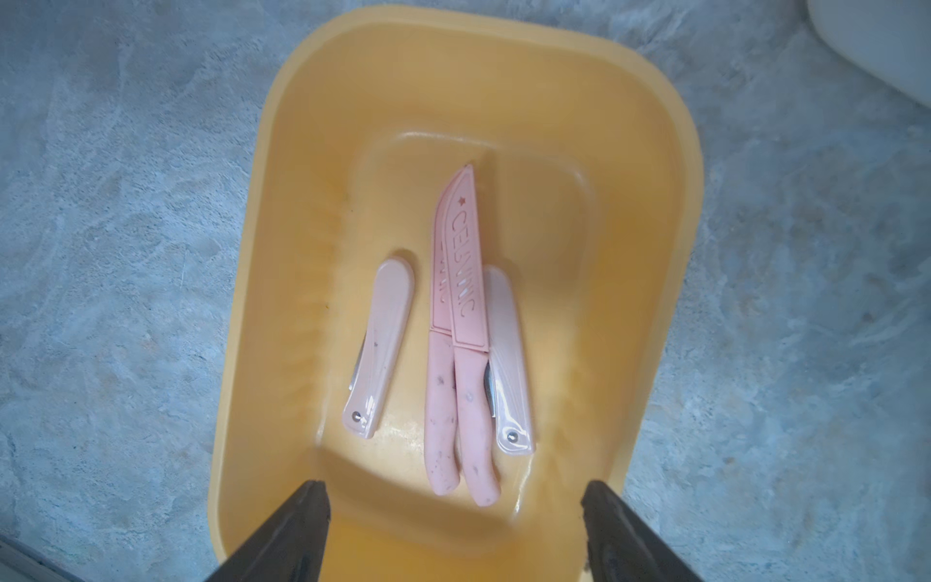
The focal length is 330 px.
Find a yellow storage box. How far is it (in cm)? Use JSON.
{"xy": [251, 282], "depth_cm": 13.9}
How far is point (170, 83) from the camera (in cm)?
20.9
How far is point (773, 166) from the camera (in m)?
0.17
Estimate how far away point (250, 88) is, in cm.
20.3
